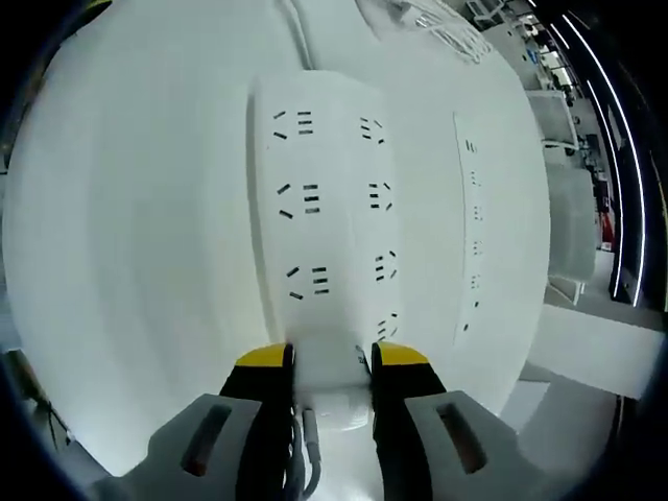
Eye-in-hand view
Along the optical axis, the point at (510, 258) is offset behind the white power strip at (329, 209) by 177 mm.
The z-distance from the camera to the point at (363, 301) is 137 mm.
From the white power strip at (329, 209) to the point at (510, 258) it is 367 mm.
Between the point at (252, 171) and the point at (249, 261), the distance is 58 mm.
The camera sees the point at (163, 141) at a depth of 101 mm.
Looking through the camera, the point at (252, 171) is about 129 mm away.
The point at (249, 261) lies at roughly 136 mm from the camera.
